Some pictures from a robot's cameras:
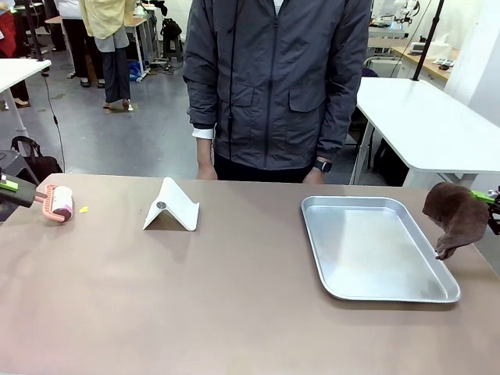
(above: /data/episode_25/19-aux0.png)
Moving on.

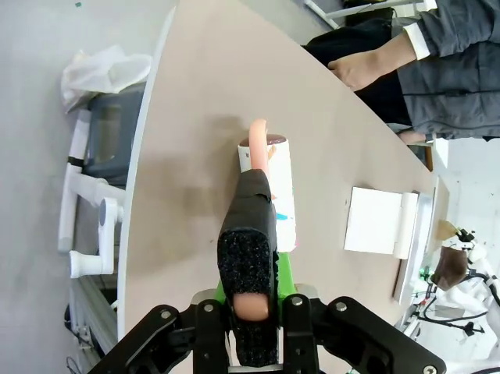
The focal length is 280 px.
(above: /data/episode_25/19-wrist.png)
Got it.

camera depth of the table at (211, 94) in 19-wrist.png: 21.9 cm
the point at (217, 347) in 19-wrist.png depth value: 8.4 cm
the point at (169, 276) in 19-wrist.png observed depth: 21.4 cm
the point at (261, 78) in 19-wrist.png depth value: 25.7 cm
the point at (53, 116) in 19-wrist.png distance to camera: 72.2 cm
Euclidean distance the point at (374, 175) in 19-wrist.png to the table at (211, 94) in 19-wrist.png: 38.2 cm
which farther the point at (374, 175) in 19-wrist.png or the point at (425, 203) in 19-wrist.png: The point at (425, 203) in 19-wrist.png
